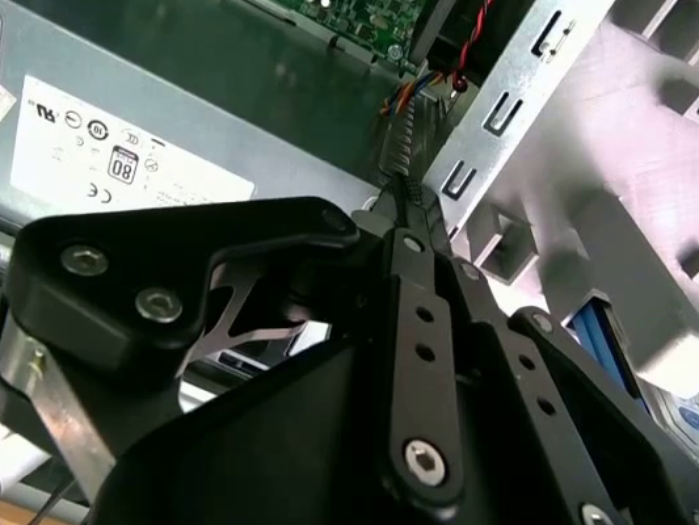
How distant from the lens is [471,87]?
0.15 m

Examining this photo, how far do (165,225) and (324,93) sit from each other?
0.14 m

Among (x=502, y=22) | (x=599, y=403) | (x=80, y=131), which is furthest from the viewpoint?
(x=80, y=131)

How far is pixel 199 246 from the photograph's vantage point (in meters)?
0.09

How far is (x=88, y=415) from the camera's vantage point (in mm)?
69

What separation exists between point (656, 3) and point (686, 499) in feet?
0.77

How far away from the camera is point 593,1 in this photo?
0.377 ft

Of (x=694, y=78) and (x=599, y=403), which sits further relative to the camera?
(x=694, y=78)

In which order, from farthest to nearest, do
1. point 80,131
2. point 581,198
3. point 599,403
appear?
point 581,198 → point 80,131 → point 599,403

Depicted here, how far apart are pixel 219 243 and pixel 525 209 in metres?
0.27

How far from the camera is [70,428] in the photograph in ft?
0.24

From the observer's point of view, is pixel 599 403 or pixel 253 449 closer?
pixel 253 449

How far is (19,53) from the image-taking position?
0.16 metres

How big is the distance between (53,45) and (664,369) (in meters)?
0.24

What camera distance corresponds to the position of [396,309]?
0.296 feet

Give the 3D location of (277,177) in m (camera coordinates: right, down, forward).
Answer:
(-0.023, -0.027, 0.168)

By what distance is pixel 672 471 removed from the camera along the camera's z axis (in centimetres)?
8.2

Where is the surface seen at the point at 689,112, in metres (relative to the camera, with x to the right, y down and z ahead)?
(0.175, -0.077, 0.255)

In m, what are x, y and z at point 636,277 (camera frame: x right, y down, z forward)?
(0.137, 0.007, 0.240)

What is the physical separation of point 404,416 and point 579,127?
0.901ft

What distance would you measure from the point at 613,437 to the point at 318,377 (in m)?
0.06

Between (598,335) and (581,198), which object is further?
(581,198)

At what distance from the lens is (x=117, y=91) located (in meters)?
0.16
